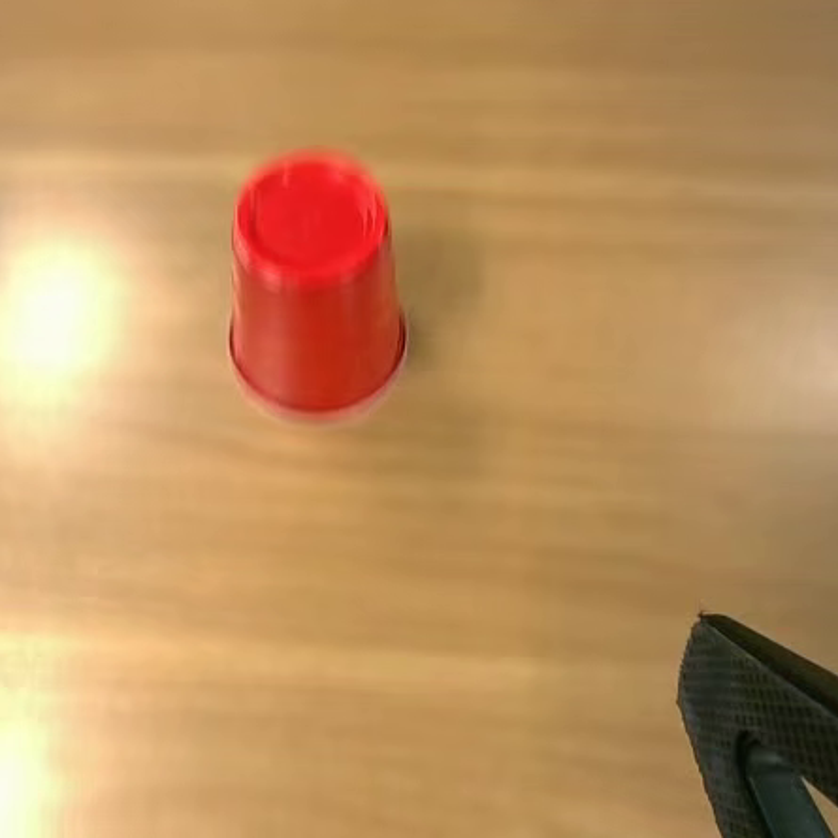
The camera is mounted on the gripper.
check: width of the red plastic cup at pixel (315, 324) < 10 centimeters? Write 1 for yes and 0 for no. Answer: 1
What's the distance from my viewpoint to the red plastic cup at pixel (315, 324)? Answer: 30.4 centimeters
